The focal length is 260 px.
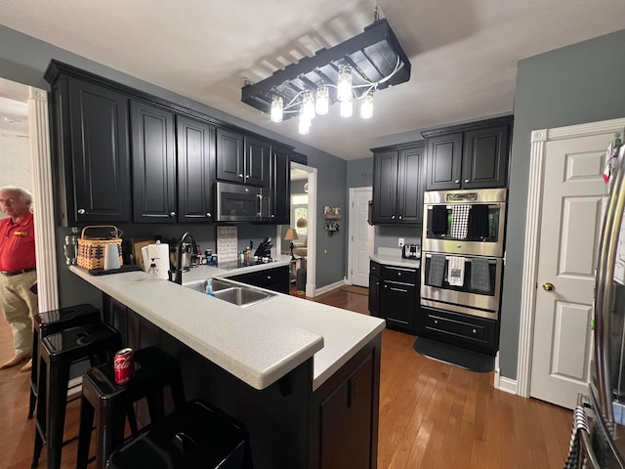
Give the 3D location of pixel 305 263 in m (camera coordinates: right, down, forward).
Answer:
(-0.17, 0.66, 5.92)

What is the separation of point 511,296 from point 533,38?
1.95 metres

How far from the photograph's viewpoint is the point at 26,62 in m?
1.87

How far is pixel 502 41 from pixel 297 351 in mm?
2475

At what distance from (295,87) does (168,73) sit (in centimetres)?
119

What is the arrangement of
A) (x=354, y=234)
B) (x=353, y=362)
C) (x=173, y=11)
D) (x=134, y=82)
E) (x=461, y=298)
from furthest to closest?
(x=354, y=234) > (x=461, y=298) > (x=134, y=82) > (x=173, y=11) > (x=353, y=362)

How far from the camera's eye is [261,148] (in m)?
3.24

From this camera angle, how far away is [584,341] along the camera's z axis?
1.91 m

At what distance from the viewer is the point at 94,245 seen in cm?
185

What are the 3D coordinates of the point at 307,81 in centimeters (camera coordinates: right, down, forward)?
(-4, -121, 206)

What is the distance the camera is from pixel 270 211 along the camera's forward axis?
342 cm

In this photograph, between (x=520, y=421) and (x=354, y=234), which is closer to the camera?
(x=520, y=421)

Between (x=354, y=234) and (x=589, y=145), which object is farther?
(x=354, y=234)

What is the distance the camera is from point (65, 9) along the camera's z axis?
162 centimetres

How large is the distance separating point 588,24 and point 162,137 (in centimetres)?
326

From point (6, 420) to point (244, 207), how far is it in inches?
96.1

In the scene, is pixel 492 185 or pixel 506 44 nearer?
pixel 506 44

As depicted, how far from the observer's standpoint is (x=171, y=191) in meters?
2.44

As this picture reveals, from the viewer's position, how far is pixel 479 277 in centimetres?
272

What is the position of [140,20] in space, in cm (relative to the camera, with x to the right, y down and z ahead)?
(-113, -140, 170)

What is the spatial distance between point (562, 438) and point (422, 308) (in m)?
1.51

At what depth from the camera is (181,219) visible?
253 centimetres

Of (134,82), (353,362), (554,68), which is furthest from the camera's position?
(134,82)
